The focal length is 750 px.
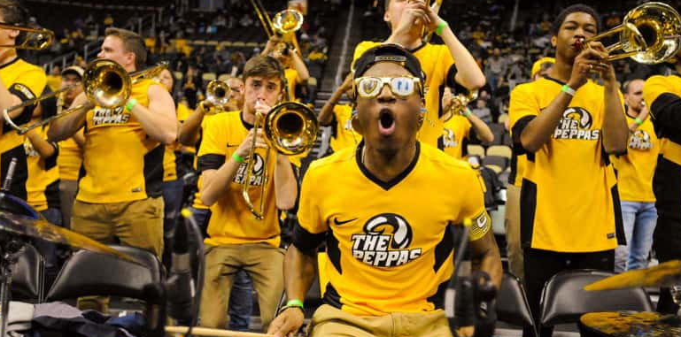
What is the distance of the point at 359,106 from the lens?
2614 mm

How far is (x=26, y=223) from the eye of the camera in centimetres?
198

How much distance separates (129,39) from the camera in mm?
4665

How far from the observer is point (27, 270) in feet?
11.1

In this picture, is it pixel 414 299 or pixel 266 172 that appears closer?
pixel 414 299

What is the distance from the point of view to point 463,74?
12.1 ft

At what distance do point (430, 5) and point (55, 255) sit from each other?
3.01 m

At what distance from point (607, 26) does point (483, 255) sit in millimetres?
18153

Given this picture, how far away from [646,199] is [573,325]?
1.07 m

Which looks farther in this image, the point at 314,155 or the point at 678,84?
the point at 314,155

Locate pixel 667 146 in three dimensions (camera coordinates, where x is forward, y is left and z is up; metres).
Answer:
(3.87, -1.69, 0.11)

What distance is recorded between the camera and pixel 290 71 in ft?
20.3

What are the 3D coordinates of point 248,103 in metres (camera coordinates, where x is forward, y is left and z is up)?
(4.01, 0.50, 0.35)

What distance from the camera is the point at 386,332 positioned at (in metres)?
2.57

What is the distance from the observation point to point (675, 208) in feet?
12.3

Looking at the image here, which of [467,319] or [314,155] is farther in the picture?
[314,155]

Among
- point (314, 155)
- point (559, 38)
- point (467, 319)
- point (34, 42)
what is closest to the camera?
point (467, 319)

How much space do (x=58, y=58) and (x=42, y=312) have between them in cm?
1542

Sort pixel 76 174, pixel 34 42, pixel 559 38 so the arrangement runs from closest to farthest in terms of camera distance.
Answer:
pixel 559 38 < pixel 34 42 < pixel 76 174

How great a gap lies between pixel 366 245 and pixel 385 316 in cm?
25

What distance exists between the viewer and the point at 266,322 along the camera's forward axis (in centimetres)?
381

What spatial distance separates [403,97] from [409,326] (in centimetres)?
79

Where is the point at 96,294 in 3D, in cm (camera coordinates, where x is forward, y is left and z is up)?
(339, 111, -57)
